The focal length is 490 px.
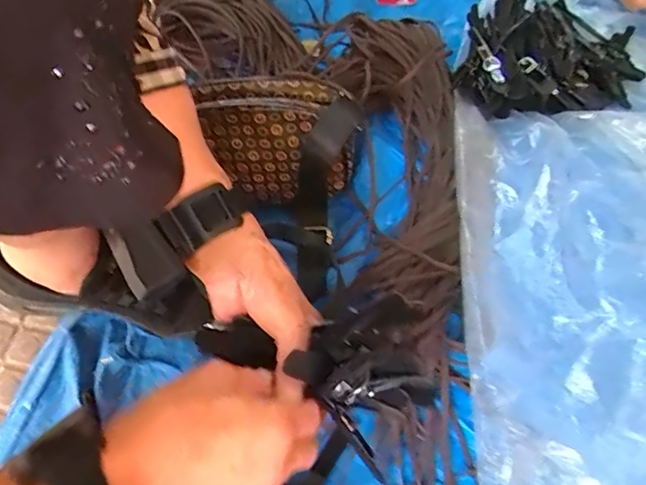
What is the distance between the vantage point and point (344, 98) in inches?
18.68

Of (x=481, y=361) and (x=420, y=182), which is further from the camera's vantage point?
(x=420, y=182)

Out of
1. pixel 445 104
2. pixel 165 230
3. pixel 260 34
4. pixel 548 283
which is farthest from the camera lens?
pixel 260 34

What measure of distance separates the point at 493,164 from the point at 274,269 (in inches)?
12.28

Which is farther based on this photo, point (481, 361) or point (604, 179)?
point (604, 179)

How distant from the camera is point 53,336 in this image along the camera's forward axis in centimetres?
49.1

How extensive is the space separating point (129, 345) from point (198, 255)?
0.206 meters

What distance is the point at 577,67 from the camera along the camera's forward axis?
570 millimetres

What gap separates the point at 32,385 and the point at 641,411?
1.725 feet

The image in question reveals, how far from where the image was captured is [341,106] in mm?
471

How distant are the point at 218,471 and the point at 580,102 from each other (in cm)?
52.7

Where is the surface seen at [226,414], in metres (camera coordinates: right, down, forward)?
(-0.051, 0.091, 0.260)

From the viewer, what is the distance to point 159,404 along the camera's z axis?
249 millimetres

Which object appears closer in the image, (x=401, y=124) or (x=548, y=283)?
(x=548, y=283)

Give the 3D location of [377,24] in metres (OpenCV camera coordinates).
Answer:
(0.066, -0.266, 0.600)

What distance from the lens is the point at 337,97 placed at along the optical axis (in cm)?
47.0

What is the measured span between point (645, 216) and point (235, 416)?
0.412 metres

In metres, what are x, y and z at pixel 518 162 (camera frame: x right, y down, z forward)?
(0.217, -0.089, 0.554)

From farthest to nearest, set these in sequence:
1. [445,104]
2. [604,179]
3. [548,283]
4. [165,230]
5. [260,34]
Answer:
[260,34], [445,104], [604,179], [548,283], [165,230]

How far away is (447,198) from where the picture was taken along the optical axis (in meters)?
0.519

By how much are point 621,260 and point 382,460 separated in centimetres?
28.0

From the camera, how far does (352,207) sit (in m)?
0.538

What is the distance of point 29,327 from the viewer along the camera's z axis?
0.508 m
